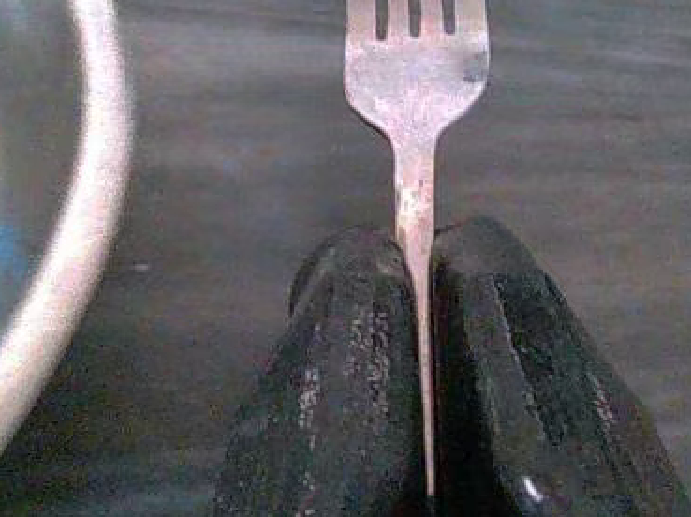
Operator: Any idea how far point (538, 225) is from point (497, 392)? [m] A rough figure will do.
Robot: About 0.08 m.
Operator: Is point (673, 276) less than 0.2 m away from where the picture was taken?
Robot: Yes.
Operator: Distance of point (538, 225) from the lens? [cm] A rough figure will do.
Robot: About 14 cm.
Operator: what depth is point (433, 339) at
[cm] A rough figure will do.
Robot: About 8 cm.
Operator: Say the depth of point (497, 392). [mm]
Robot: About 65 mm.
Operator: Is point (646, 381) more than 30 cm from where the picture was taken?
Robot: No.
